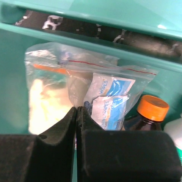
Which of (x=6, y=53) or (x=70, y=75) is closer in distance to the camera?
(x=6, y=53)

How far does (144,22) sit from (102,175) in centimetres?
6.1

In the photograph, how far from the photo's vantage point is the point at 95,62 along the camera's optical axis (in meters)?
0.146

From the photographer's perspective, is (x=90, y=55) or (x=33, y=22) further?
(x=33, y=22)

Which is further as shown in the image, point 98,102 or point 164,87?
point 164,87

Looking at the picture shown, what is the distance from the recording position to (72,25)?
7.11 inches

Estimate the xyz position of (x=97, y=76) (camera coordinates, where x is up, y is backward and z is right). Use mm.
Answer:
(14, -141, 6)

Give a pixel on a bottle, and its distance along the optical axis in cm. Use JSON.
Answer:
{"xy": [149, 113], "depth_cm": 15.3}

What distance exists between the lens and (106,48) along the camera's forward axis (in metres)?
0.062

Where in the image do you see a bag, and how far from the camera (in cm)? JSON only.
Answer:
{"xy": [77, 85], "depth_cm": 14.8}

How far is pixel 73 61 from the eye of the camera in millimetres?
147

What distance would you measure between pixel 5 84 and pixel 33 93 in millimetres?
33

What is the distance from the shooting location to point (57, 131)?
8.2 centimetres

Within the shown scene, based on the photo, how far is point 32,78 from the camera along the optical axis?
155 mm

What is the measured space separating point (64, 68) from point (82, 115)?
0.190 feet

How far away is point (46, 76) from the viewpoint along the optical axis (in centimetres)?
15.3

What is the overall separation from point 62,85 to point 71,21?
82 mm

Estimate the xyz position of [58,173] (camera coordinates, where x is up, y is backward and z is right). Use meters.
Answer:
(-0.035, -0.062, -0.014)

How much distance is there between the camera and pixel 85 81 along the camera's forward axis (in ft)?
0.477
